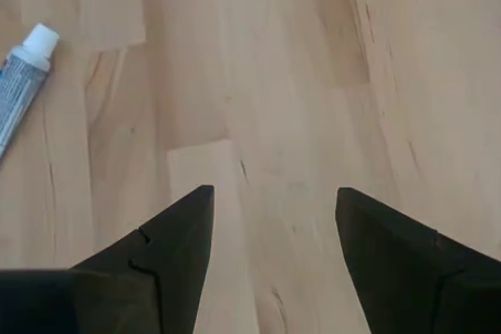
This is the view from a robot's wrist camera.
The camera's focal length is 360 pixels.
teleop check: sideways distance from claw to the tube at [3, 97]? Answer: About 16.9 centimeters left.
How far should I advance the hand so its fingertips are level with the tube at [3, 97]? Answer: That'd be 12.9 centimeters.
